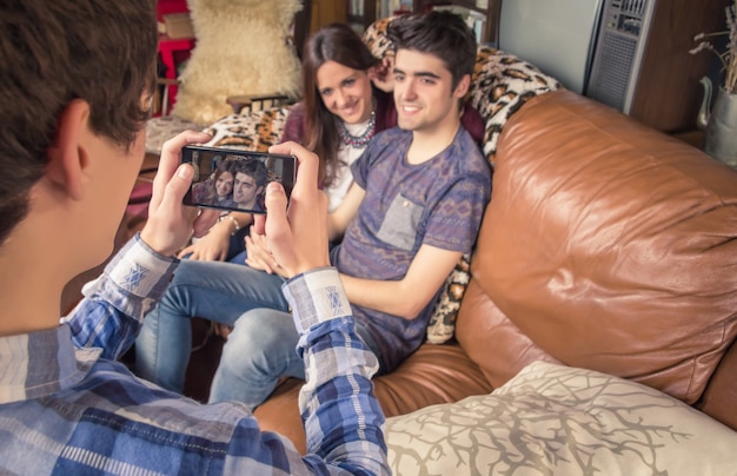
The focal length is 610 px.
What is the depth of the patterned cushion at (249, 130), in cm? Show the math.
Endpoints: (207, 129), (289, 115)
Real span ≈ 31.6 cm
Span in pixels = √((289 − 207)² + (129 − 115)²) = 83 px
Depth = focal length × real span ÷ span in pixels = 610 × 31.6 ÷ 83 = 232.2 cm
